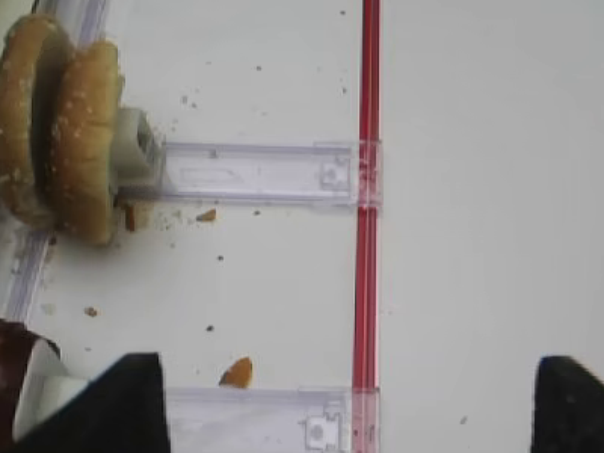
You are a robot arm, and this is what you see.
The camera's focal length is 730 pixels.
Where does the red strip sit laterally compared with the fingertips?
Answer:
Right 9 mm
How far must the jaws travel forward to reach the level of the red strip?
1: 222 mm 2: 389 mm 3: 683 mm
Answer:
1: 222 mm
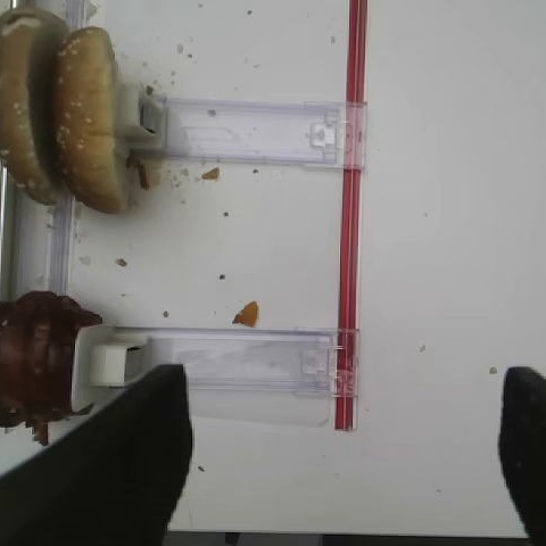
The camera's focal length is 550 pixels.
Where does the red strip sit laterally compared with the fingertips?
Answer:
Right 10 mm
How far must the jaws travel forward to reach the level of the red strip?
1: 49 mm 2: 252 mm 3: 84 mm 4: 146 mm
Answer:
2: 252 mm
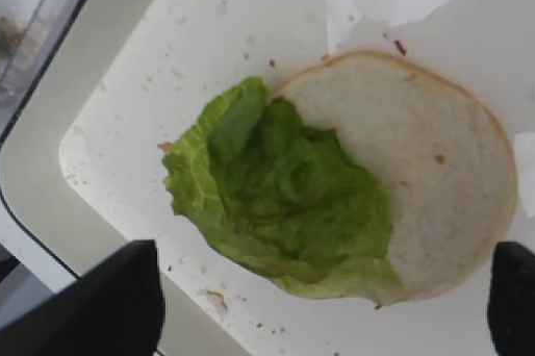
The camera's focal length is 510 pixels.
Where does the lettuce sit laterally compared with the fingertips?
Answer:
Left 15 mm
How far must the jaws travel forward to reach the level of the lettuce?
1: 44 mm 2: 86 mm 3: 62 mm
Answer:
1: 44 mm
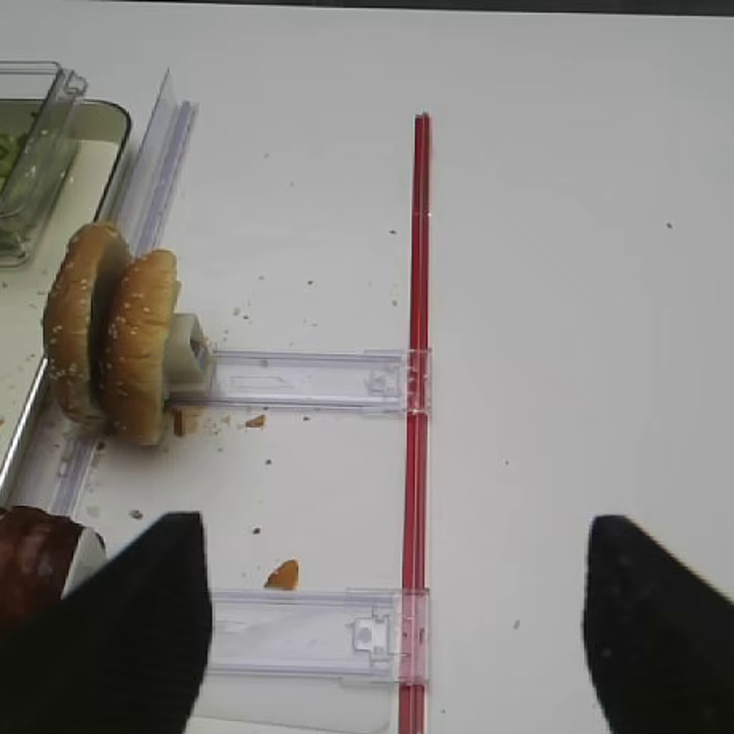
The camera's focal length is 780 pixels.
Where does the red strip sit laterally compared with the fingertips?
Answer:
Right 8 mm
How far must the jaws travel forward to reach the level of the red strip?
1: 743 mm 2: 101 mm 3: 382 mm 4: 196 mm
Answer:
4: 196 mm
